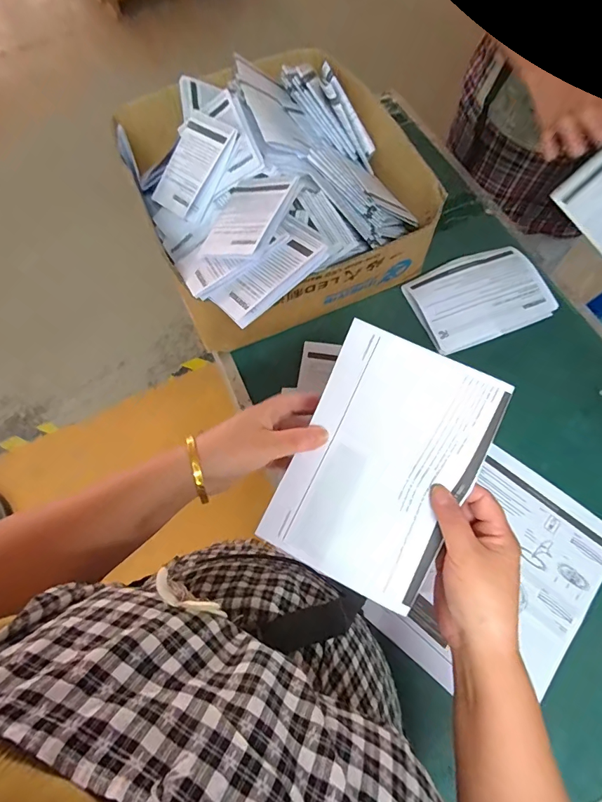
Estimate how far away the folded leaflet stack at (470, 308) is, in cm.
69.0
